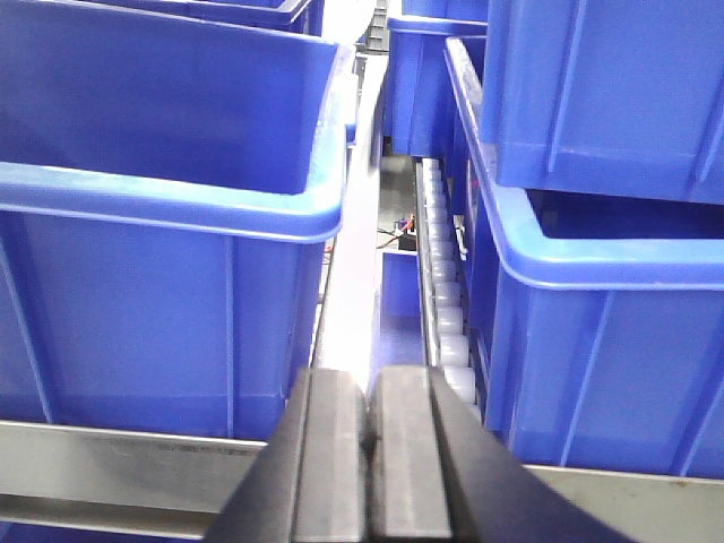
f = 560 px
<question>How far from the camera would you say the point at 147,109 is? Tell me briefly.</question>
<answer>Approximately 55.3 centimeters.</answer>
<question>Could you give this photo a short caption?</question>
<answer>Gripper facing blue plastic bins</answer>
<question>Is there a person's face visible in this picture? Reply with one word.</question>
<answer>No</answer>
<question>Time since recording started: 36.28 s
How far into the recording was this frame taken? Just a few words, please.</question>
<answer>36.28 seconds</answer>
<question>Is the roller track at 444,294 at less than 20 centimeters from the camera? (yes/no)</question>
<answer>No.</answer>
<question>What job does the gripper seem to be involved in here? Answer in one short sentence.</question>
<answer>It seems to be handling or picking items among plastic storage bins.</answer>
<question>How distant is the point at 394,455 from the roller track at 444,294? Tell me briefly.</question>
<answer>It comes to 44.2 centimeters.</answer>
